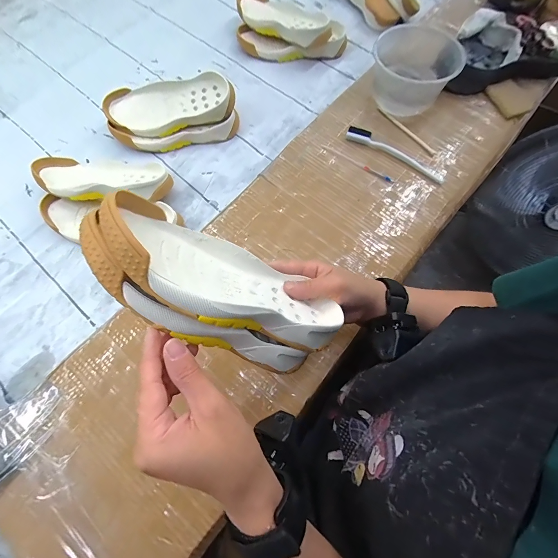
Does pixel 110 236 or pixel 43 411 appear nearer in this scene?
pixel 110 236

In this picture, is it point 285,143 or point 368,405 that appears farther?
point 285,143

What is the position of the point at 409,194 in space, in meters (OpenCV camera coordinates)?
(0.199, -0.128, 0.477)

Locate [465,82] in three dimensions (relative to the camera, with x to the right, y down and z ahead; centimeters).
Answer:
(31.9, -33.6, 53.9)

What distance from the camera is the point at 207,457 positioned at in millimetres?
180

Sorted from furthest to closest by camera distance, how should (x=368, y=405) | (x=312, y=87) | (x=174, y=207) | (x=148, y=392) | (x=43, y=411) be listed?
(x=312, y=87) > (x=174, y=207) > (x=43, y=411) > (x=368, y=405) > (x=148, y=392)

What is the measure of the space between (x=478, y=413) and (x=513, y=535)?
0.212 ft

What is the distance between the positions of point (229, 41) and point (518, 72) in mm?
543

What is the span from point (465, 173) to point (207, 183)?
1.378ft

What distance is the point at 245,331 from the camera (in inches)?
9.48

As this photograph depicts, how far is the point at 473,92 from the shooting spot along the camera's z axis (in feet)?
1.811

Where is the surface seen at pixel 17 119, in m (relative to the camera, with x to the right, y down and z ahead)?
(-0.488, -0.297, 0.579)

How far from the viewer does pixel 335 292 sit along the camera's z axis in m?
0.300

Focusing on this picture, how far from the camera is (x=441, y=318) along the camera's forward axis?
35.0cm

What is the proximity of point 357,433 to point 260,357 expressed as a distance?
0.519 ft

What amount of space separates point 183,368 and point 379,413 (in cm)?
21.3

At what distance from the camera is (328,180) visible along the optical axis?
0.489 metres

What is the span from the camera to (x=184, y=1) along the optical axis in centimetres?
70.8

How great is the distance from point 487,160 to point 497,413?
0.471 metres

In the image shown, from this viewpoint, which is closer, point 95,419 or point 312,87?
point 95,419

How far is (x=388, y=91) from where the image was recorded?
1.657 feet

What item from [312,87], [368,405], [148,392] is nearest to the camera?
[148,392]

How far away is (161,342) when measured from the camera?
210 mm
